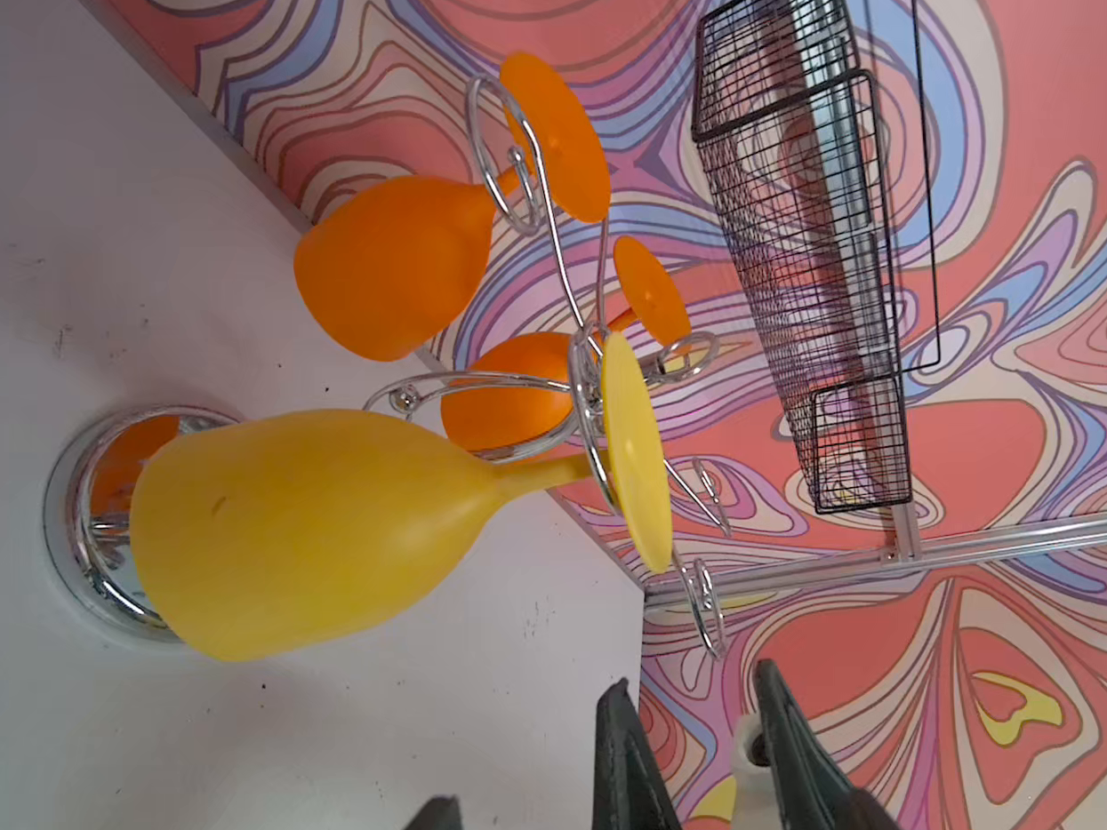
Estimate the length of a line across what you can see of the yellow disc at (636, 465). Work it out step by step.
True size ≈ 7.3 cm
Edges: (618, 332), (651, 571)
Apparent size = √((651 − 618)² + (571 − 332)²) = 241 px
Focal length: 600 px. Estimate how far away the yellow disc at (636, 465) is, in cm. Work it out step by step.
Depth = focal length × true size ÷ apparent size = 600 × 7.3 ÷ 241 = 18.2 cm
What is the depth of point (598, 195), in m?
0.31
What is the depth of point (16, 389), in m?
0.34
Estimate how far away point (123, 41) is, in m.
0.44
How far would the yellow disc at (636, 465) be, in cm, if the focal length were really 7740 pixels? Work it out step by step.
Depth = focal length × true size ÷ apparent size = 7740 × 7.3 ÷ 241 = 234.4 cm
